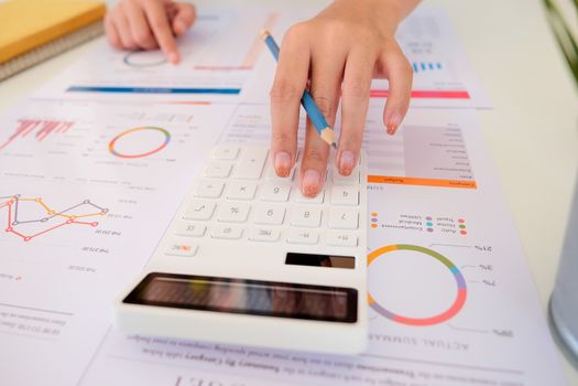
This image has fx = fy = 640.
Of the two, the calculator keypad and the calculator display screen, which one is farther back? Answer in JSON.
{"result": "calculator keypad"}
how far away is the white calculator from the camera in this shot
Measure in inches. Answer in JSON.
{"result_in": 12.5}
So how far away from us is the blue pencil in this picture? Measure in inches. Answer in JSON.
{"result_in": 15.1}
